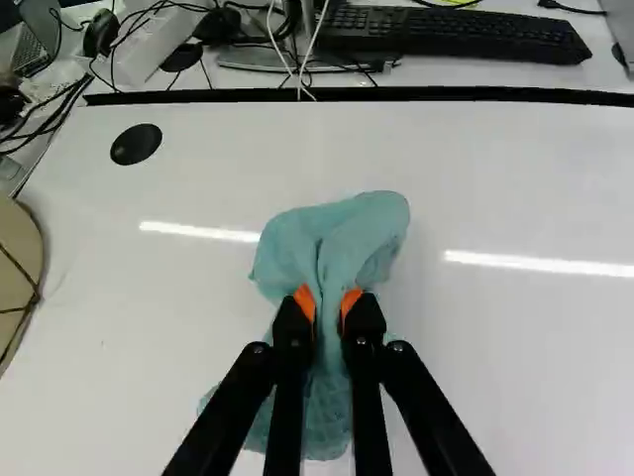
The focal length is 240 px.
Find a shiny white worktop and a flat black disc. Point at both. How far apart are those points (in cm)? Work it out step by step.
Shiny white worktop: at (515, 387), depth ~ 22.1 cm
Flat black disc: at (137, 143), depth ~ 38.9 cm
Gap in the image plane ~ 58.3 cm
Depth gap = 38.9 - 22.1 = 16.8 cm
Distance = sqrt(gap in the image plane**2 + depth gap**2) = sqrt(58.3**2 + 16.8**2) = 60.7 cm
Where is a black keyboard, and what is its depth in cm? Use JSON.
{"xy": [457, 37], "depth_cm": 37.2}
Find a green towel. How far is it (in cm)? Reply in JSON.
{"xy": [285, 252], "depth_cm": 15.5}
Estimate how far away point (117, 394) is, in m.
0.248
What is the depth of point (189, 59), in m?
0.453
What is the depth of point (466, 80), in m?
0.377
